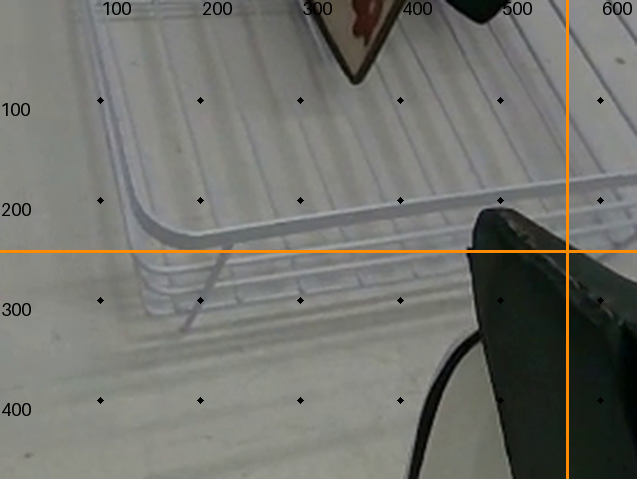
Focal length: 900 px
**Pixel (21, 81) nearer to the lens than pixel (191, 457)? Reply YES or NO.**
NO

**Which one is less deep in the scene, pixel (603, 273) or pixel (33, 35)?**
Pixel (603, 273)

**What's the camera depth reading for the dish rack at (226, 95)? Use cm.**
49.3cm

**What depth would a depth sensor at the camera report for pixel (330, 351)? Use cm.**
43.5cm

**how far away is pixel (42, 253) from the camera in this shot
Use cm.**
41.5cm

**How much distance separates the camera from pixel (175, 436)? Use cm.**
39.3cm

